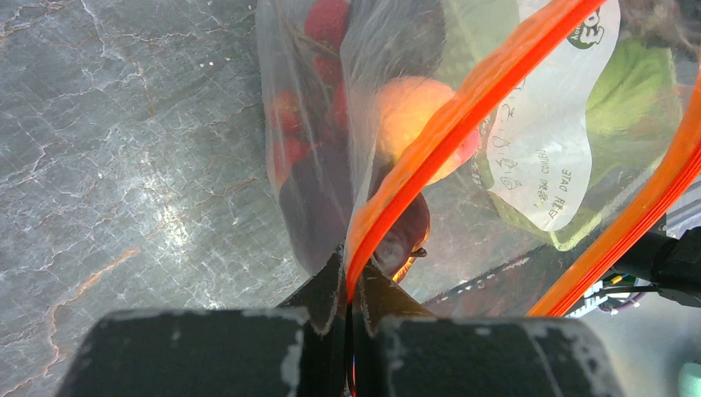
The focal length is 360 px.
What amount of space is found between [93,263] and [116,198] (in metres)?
0.06

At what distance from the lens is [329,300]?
0.09m

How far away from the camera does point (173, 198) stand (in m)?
0.29

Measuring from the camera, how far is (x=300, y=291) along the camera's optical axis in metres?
0.09

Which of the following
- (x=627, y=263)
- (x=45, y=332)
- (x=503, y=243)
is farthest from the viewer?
(x=627, y=263)

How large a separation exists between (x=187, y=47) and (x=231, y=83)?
0.04 m

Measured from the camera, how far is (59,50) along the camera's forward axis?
249 mm

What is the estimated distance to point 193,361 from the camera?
3.1cm

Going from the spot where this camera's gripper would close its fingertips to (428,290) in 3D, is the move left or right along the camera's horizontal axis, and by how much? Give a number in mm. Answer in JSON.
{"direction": "right", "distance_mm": 83}

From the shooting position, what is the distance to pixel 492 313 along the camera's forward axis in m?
0.44

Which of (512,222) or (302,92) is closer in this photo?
(302,92)

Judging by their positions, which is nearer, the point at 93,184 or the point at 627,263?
the point at 93,184

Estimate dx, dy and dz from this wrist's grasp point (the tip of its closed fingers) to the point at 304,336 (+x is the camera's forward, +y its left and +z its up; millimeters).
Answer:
(-112, 3, 4)

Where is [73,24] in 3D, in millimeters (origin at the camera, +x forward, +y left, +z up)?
(249, 199, 123)

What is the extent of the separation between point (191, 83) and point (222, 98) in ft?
0.08

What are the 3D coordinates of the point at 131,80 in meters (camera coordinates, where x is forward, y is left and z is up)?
(0.267, 0.169, 0.090)

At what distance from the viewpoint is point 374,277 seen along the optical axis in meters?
0.10

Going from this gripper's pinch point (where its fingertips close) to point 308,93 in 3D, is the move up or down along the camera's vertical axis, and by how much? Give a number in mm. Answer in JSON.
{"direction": "up", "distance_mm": 108}

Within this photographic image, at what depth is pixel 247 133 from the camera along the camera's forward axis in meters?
0.30

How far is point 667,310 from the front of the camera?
0.58m

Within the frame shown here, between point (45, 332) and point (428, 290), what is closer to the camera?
point (45, 332)

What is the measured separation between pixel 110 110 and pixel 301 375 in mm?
304

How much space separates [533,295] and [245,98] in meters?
0.42

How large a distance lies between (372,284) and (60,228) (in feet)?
0.94

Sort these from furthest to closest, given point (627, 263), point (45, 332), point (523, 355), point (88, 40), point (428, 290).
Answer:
point (627, 263) → point (428, 290) → point (45, 332) → point (88, 40) → point (523, 355)

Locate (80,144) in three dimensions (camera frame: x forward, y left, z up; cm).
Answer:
(26.3, 20.5, 4.1)

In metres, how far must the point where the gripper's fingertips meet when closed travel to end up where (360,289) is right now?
0.06
